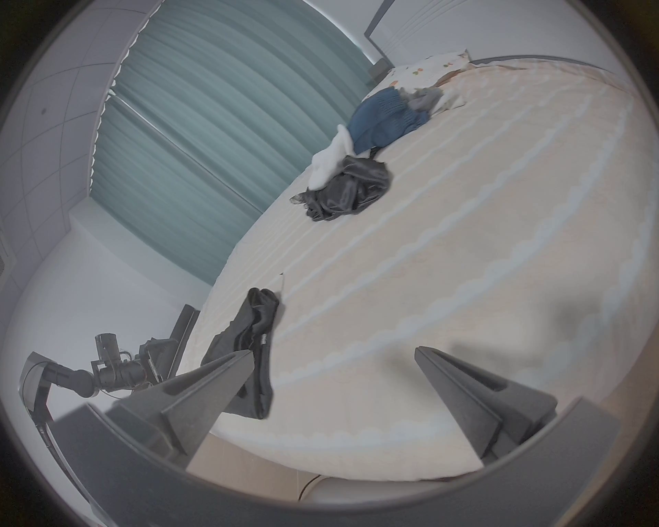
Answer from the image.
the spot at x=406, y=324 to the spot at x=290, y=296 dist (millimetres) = 219
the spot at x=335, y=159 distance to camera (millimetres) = 358
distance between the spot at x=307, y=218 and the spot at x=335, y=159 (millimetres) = 182
